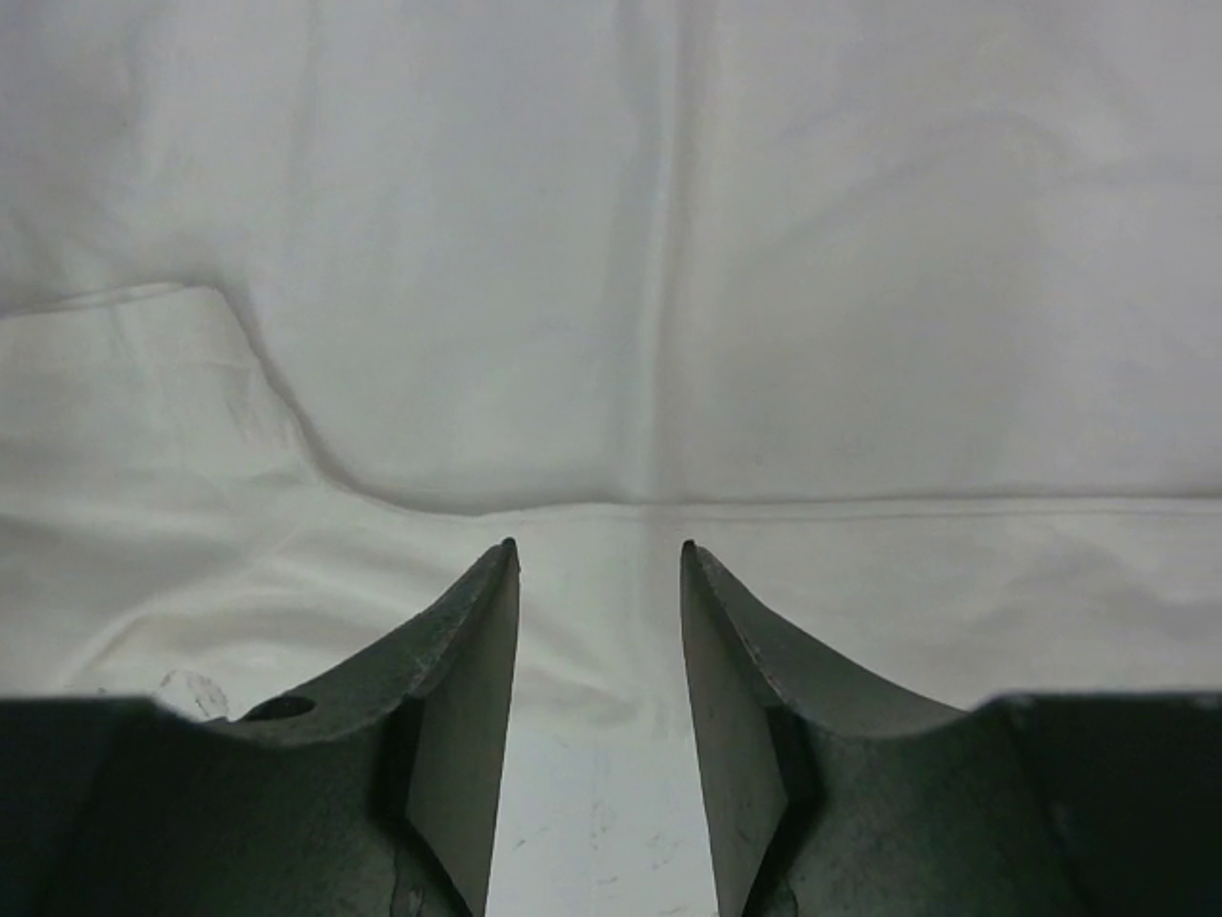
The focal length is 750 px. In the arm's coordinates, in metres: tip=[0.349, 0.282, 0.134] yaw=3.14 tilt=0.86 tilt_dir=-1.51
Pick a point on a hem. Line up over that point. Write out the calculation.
Hem: pixel (860, 509)
Where the gripper would land: (622, 515)
Offset right in the image: about 0.083 m
Offset up in the image: about 0.002 m
Image right, in the arm's axes = (cos(yaw), sin(yaw)) = (cos(3.14), sin(3.14)) = (-1.000, 0.002)
Image up, in the arm's axes = (-sin(yaw), cos(yaw)) = (-0.002, -1.000)
Move = offset right * image right + offset up * image up = 0.083 * (-1.000, 0.002) + 0.002 * (-0.002, -1.000) = (-0.083, -0.002) m
Goal = tip + move = (0.349, 0.282) + (-0.083, -0.002) = (0.266, 0.280) m
Distance to move = sqrt((-0.083)^2 + (-0.002)^2) = 0.083 m
Lined up already (within 0.02 m)? 0.083 >= 0.02, so no
